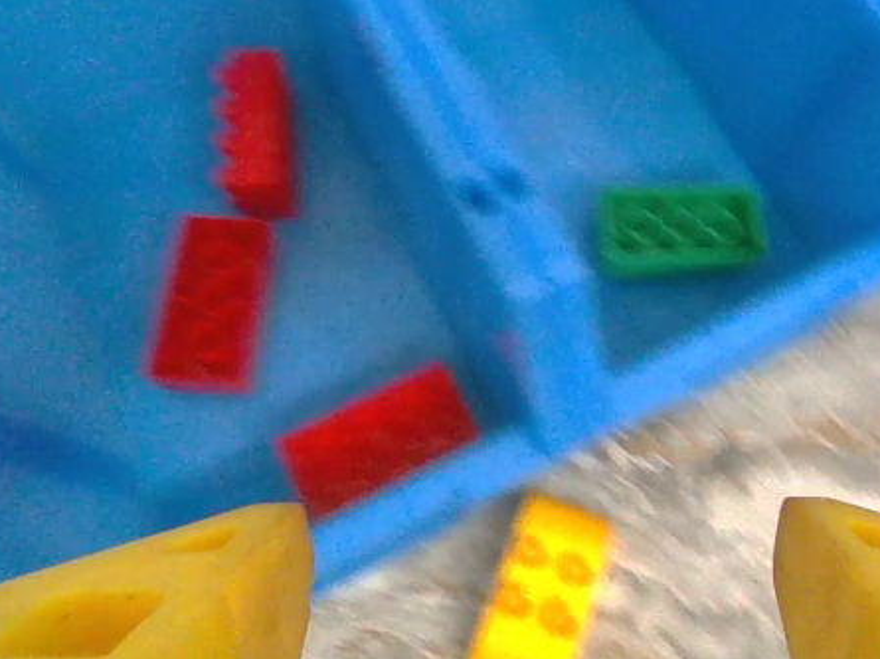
Give me a length estimate for the red lego seen at (258,141). Tell me briefly. Roughly 7.0 centimeters at its longest.
The red lego seen at (258,141) width? Tell me briefly. I'd say 2.7 centimeters.
The red lego seen at (258,141) is how far from the camera? Tell me briefly. It's 30.3 centimeters away.
If I'm looking through this camera, how far away is the small red plastic brick seen at (416,420)? Tell me briefly. Its depth is about 27.3 centimeters.
